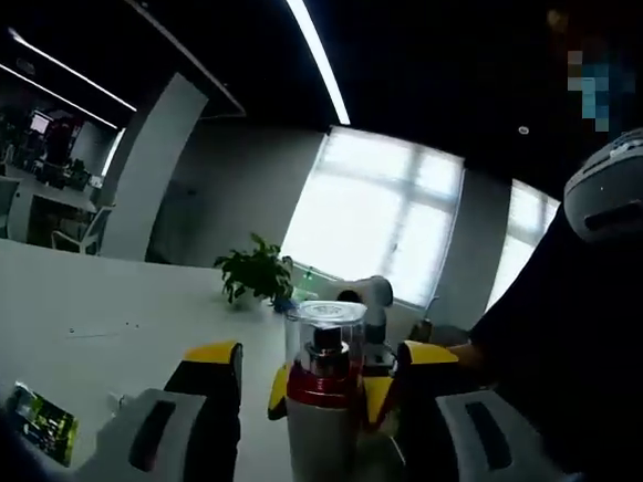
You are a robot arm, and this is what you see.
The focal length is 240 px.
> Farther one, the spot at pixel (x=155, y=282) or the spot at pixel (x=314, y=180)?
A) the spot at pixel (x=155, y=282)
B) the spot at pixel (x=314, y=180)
B
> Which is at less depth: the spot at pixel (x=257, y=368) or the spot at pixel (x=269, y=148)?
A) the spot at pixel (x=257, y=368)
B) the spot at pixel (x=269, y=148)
A
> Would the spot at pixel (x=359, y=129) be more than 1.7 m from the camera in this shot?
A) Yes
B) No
A
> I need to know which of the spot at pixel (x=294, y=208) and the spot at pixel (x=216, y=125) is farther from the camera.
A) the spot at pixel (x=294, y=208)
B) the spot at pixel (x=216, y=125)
B
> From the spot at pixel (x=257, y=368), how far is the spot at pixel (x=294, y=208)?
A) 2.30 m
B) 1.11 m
A
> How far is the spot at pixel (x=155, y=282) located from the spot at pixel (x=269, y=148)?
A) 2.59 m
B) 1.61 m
A
